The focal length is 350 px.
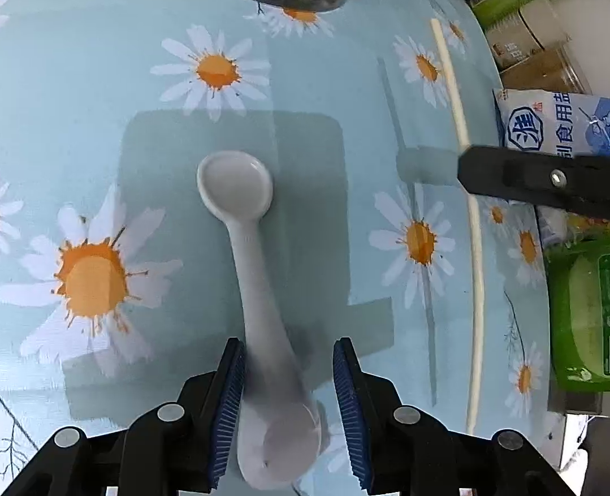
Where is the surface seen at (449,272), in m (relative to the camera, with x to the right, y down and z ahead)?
(0.083, 0.014, 0.188)

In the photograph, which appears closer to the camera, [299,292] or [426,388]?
[299,292]

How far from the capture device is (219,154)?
13.3 centimetres

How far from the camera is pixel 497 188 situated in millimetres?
111

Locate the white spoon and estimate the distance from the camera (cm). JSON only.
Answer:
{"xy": [250, 280], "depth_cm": 12.3}

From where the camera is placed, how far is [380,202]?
171mm

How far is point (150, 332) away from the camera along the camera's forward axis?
0.112 metres

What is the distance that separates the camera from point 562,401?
0.855 feet

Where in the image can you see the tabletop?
(7, 110)

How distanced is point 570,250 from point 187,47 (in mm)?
325

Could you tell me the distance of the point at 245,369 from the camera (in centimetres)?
11.5

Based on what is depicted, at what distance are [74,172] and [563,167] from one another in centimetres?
16.9

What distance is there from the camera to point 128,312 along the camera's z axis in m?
0.110

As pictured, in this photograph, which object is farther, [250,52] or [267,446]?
[250,52]

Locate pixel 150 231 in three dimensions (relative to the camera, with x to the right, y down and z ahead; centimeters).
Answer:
(-5.6, -0.7, 11.8)

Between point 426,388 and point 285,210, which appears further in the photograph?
point 426,388

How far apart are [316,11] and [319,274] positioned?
15.8 centimetres

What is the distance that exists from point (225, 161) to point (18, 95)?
0.097 m

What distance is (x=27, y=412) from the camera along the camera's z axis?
8.4cm
